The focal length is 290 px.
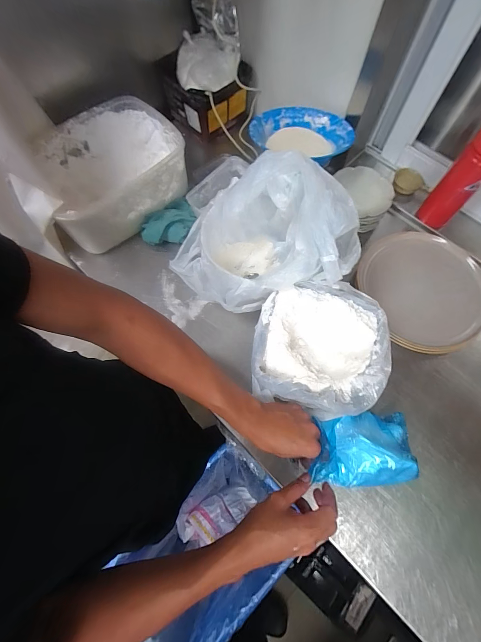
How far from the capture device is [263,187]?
498mm

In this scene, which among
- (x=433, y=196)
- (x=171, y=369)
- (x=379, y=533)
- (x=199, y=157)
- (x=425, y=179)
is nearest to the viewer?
(x=171, y=369)

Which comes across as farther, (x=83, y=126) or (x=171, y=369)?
(x=83, y=126)

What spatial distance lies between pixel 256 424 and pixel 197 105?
2.447ft

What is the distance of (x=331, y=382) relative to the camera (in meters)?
0.47

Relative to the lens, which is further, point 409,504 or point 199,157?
point 199,157

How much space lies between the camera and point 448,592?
0.46m

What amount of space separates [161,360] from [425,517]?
0.51 meters

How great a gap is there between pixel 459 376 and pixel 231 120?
0.85 metres

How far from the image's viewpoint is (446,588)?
1.504 ft

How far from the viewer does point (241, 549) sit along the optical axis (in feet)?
1.18

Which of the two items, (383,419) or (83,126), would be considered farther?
(83,126)

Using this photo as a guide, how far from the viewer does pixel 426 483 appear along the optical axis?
0.52 m

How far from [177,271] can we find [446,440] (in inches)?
24.12

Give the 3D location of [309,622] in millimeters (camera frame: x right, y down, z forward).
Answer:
(250, 1092, 1068)

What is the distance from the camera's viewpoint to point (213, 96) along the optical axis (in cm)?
72.3

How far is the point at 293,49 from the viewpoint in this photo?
79.4 cm

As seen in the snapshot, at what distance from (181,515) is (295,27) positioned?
133.6cm

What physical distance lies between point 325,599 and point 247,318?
0.85 m

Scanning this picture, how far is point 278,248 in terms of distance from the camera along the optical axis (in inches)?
24.42

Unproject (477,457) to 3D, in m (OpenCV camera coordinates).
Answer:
(0.433, 0.249, 0.538)

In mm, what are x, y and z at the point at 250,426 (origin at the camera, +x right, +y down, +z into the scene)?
(15, 151, 423)

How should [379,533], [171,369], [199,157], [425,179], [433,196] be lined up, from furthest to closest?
[199,157], [425,179], [433,196], [379,533], [171,369]
